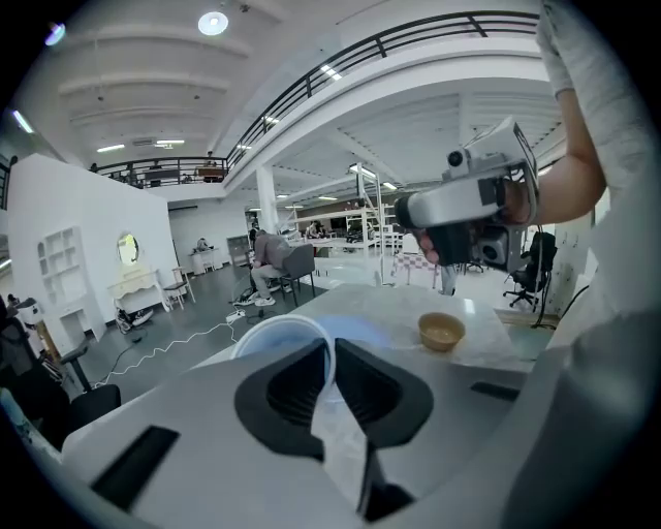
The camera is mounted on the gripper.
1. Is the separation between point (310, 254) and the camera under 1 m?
no
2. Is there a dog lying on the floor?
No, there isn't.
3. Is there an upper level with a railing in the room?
Yes, there is.
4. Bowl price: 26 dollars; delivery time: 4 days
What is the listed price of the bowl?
The listed price of the bowl is 26 dollars.
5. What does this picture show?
A fisheye view from a gripper shows its black jaws over a table with a bowl, a hand holding another device on the right, and a large white workspace with chairs and a seated person behind.
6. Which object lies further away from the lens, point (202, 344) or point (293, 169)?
point (293, 169)
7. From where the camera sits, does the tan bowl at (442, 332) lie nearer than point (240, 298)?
yes
